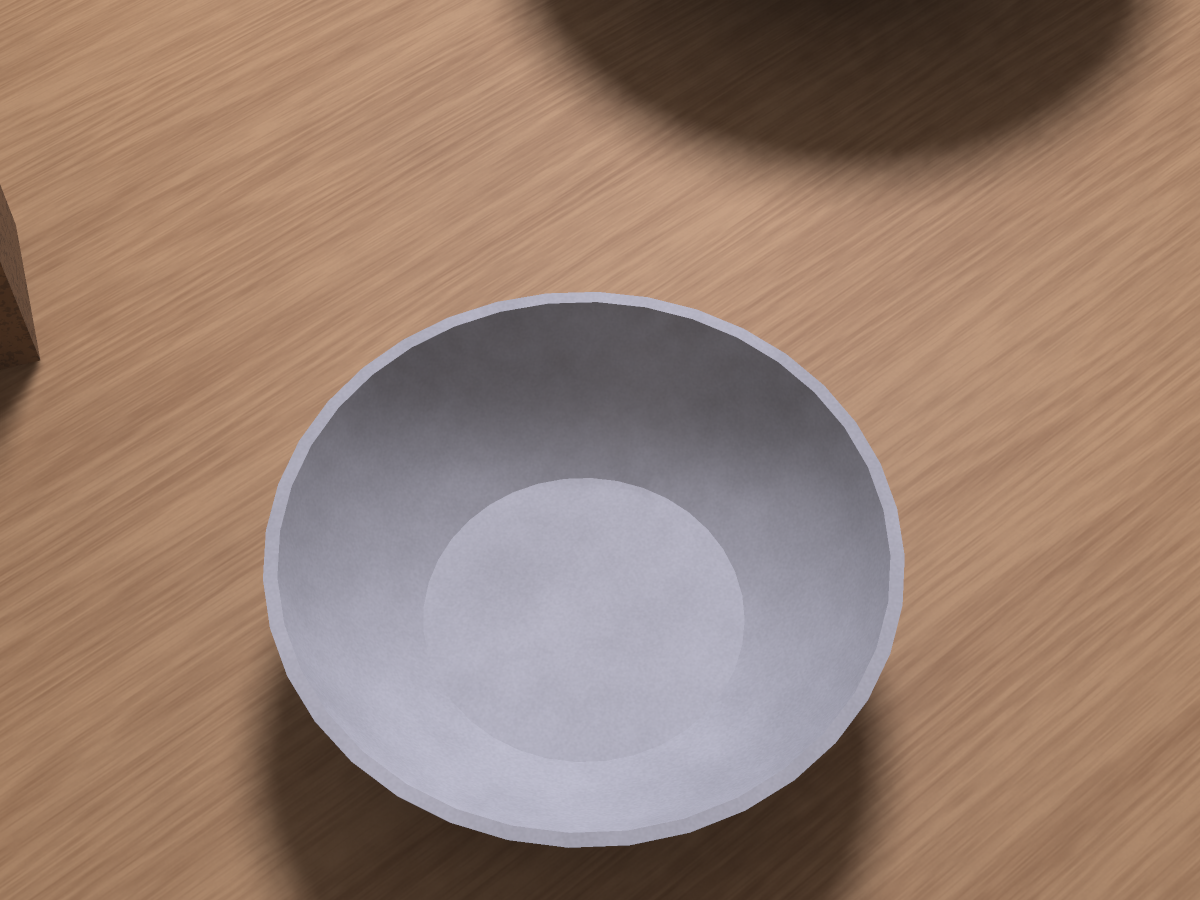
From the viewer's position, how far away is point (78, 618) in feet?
1.377

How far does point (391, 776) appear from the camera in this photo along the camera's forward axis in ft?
1.187

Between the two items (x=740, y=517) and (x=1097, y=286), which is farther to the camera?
(x=1097, y=286)

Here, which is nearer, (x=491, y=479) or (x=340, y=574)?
(x=340, y=574)

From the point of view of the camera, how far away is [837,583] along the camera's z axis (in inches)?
15.91

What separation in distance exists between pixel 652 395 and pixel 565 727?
0.270 ft

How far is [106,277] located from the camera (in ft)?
1.554

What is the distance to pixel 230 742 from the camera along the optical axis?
0.403m

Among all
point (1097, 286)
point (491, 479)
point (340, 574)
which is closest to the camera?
point (340, 574)

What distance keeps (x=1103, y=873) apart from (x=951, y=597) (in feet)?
0.231

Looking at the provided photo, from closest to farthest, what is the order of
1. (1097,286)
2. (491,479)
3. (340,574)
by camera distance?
(340,574)
(491,479)
(1097,286)

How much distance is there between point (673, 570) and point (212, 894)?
12.3 cm

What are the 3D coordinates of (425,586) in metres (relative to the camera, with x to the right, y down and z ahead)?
(-0.040, 0.031, 0.420)

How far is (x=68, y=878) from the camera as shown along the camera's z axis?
386 mm

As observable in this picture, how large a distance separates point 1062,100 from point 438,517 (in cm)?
21.6

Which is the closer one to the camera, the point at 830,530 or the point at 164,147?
the point at 830,530

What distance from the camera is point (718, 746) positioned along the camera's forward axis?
0.393 m

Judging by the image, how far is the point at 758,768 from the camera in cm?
37.6

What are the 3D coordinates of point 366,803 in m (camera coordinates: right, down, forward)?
(-0.050, 0.075, 0.396)

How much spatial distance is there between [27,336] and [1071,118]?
0.281 metres

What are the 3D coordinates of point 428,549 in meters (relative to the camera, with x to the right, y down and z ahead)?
(-0.039, 0.023, 0.424)

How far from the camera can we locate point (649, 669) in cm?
41.0

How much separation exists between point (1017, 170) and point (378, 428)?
19.3 cm
